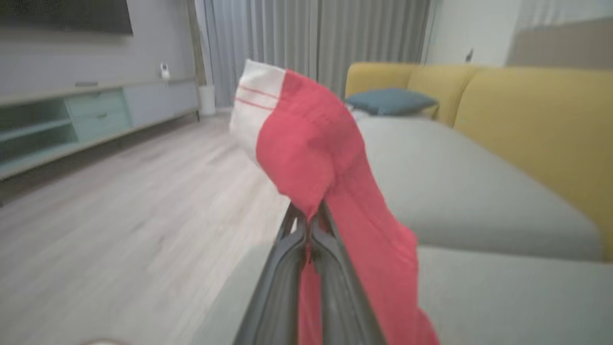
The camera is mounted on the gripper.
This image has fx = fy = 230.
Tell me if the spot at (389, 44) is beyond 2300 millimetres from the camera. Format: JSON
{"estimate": true}
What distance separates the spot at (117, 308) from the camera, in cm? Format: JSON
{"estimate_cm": 68.0}
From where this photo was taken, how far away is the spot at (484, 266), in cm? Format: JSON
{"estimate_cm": 36.1}
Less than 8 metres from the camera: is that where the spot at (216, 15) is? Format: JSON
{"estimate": true}
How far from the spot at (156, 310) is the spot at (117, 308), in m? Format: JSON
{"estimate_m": 0.125}
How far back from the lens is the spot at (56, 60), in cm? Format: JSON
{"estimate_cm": 153.8}
